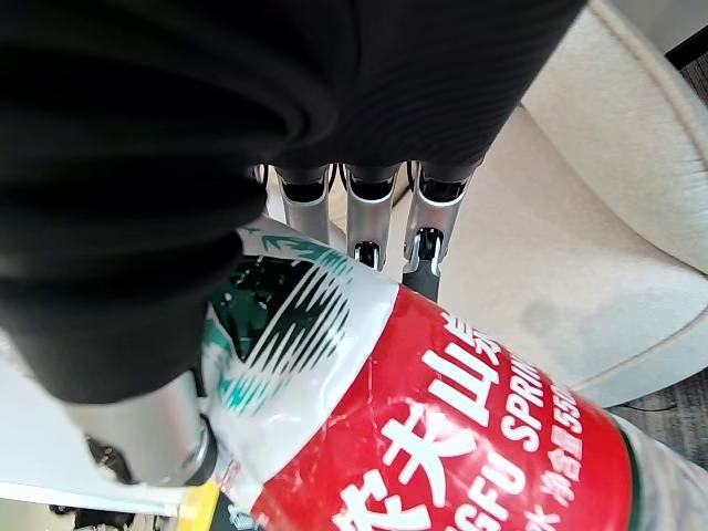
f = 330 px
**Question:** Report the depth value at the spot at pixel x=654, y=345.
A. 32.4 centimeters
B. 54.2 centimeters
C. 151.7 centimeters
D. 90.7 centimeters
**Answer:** A.

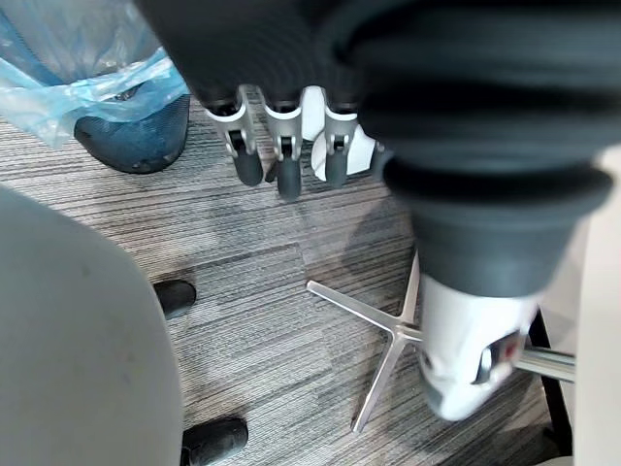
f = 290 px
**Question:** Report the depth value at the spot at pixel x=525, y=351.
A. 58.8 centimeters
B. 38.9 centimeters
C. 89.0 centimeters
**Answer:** B.

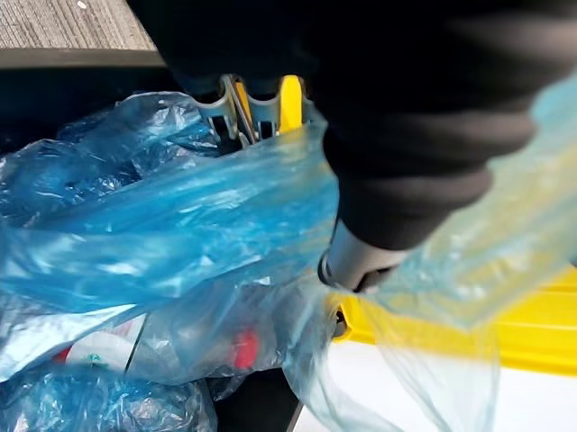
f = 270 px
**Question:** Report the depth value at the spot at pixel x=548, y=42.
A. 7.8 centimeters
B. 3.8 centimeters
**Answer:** B.

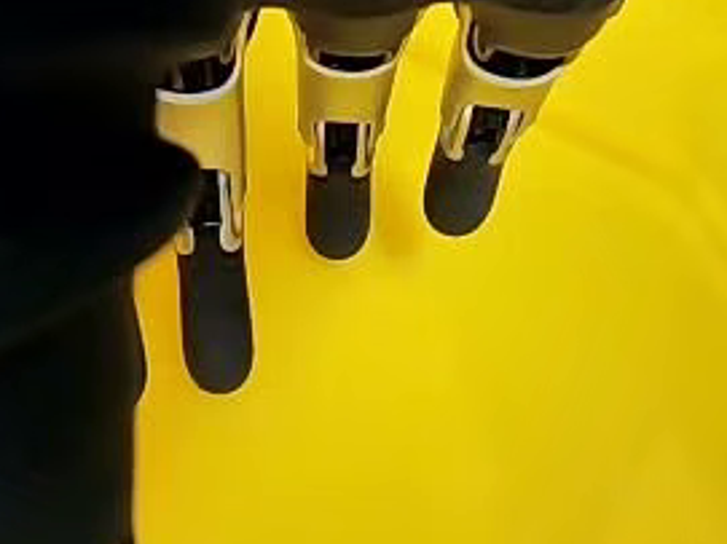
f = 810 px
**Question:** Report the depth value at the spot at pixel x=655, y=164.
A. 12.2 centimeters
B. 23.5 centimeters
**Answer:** B.

